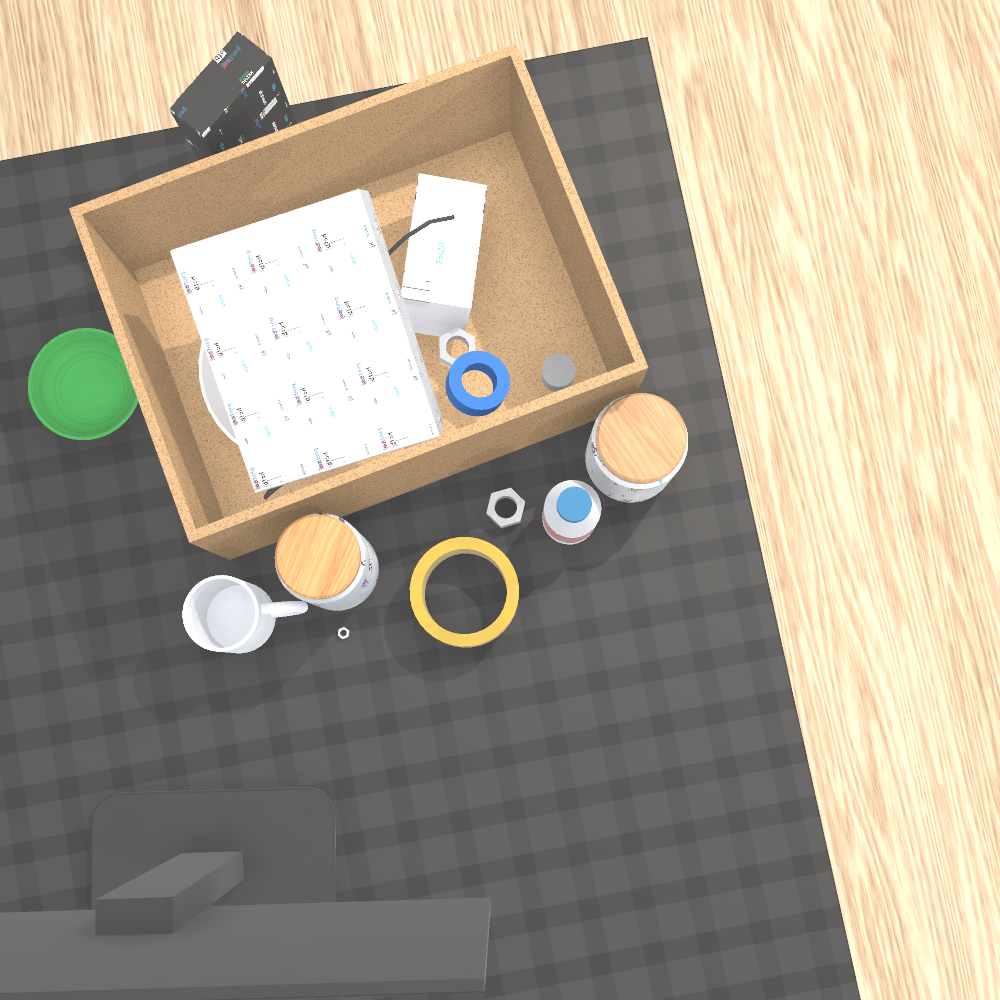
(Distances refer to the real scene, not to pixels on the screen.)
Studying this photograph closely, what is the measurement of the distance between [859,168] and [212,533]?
59.53 inches

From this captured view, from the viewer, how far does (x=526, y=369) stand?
134.1 centimetres

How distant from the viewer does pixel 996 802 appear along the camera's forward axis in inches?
85.60

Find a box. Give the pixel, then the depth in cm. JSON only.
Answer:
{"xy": [309, 340], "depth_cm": 114.8}

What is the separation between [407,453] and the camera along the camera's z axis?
1162 mm

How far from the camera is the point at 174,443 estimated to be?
1.210 m

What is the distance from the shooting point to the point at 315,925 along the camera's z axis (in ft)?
3.385

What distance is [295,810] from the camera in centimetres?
128.4

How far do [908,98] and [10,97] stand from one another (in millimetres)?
1460

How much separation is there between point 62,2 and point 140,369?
55.99 inches

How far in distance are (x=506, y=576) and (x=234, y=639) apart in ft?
0.851

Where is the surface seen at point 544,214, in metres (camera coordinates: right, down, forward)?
(0.042, -0.271, 1.355)

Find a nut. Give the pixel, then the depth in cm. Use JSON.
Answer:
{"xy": [454, 336], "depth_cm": 128.6}

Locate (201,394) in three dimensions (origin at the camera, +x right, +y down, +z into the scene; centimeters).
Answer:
(-28.0, -9.9, 133.9)

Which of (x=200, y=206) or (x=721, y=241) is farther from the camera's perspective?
(x=721, y=241)

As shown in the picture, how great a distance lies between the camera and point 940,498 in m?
2.233

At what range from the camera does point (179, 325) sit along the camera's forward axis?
1.348m

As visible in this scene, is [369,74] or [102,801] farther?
[369,74]

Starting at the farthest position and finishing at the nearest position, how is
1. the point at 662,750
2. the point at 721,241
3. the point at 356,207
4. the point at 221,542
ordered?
the point at 721,241 → the point at 662,750 → the point at 221,542 → the point at 356,207
